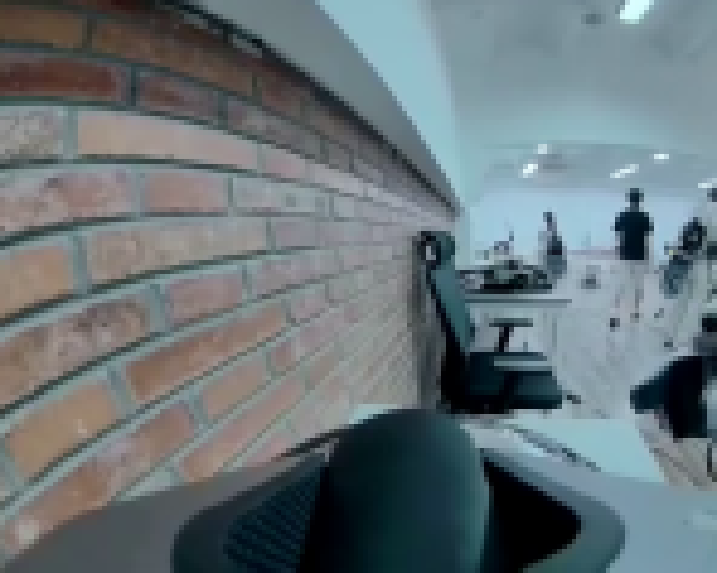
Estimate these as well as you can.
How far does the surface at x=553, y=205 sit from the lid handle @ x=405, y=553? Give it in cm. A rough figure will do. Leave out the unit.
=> 638
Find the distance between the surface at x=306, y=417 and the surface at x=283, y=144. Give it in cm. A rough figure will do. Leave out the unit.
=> 46
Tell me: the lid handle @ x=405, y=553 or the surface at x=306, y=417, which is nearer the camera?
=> lid handle @ x=405, y=553
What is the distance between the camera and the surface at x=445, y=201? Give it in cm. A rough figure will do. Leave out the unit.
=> 209
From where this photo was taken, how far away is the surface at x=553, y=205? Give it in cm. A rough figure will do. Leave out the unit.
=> 458
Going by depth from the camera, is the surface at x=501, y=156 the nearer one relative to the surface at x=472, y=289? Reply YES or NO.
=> NO.
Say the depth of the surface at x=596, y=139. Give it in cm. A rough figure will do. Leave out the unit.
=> 185
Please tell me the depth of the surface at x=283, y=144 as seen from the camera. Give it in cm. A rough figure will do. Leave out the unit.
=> 41
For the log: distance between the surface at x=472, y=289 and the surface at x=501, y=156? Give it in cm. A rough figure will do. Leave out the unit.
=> 469
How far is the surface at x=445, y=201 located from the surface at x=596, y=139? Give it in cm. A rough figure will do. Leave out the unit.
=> 183
